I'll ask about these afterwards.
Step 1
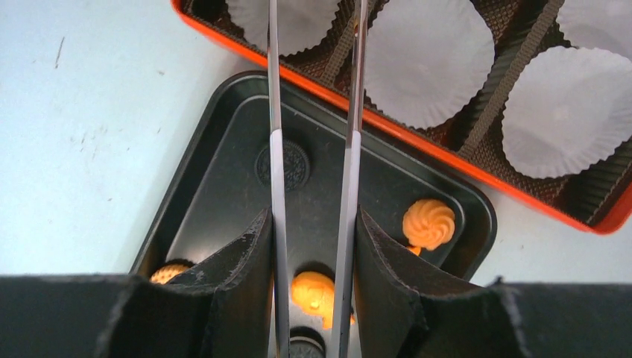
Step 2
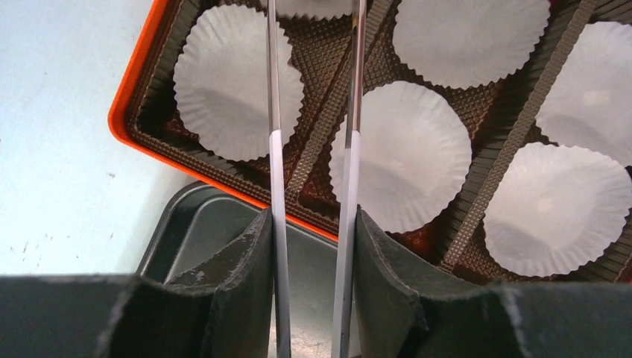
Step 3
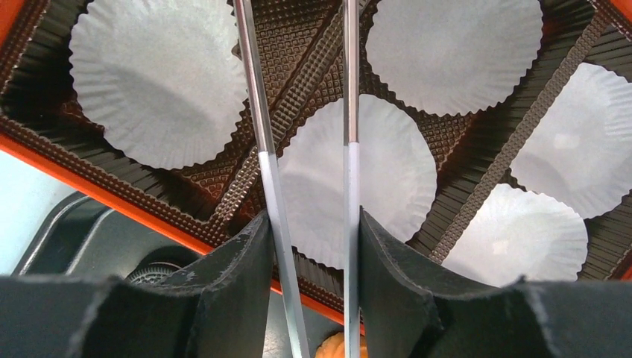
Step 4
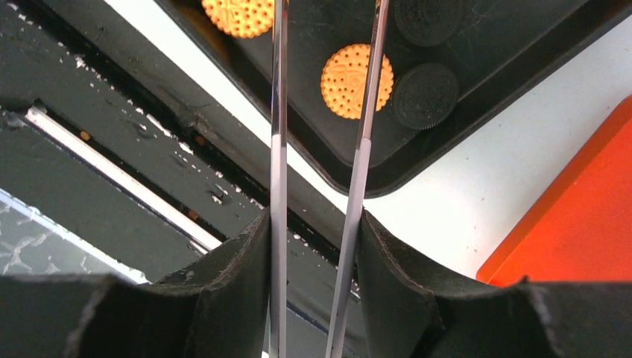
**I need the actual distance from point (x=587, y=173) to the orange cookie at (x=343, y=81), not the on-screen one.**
Close to 210 mm.

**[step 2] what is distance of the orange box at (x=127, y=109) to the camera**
I'd estimate 176 mm.

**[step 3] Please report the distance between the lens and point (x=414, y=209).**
It's about 186 mm away.

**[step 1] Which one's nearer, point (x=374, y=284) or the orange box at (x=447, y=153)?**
Point (x=374, y=284) is nearer.

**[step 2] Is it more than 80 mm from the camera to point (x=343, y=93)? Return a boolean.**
true

